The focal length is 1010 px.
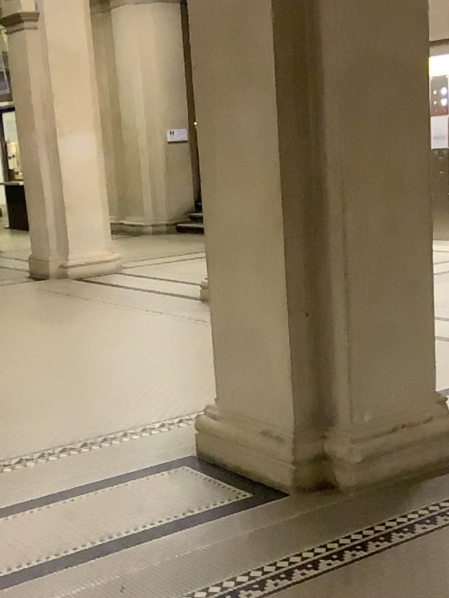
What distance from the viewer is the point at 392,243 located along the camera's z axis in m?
4.51

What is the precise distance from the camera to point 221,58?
450cm

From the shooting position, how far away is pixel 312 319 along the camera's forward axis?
4.53 metres

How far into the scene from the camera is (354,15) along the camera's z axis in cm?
436

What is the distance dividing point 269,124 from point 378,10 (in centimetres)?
66

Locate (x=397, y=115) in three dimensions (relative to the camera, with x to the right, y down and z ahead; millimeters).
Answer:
(755, -800, 4450)

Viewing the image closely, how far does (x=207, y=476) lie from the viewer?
190 inches

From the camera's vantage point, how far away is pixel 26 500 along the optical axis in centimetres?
464

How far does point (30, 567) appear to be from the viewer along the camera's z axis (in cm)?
387

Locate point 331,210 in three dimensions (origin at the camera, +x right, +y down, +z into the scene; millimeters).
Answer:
(466, -387, 4441)

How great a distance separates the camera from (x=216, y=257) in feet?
15.7

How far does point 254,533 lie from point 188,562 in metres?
0.36

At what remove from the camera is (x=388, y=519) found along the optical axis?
4.09 metres

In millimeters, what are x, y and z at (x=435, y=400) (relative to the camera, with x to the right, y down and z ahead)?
(1013, 487, 4836)

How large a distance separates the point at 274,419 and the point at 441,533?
986 mm
